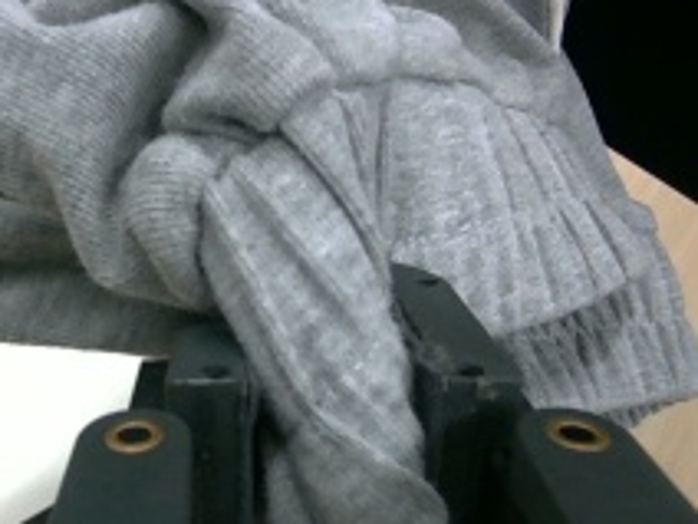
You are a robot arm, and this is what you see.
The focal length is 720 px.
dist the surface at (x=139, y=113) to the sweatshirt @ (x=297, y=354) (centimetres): 3.8
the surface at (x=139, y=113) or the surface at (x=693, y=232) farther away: surface at (x=693, y=232)
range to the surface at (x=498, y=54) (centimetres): 14.5
